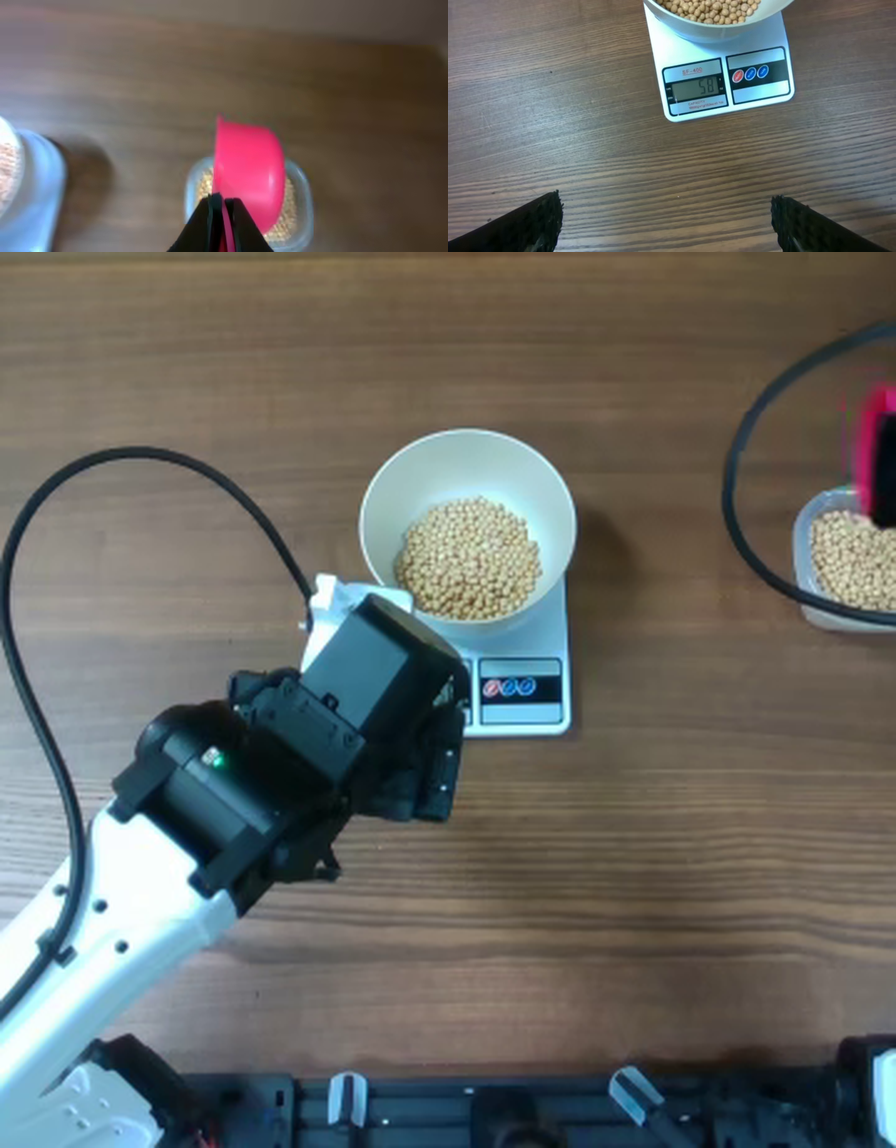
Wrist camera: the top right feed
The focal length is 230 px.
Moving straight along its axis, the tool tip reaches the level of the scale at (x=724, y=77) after 0.184 m.
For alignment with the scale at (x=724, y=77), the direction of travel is right.
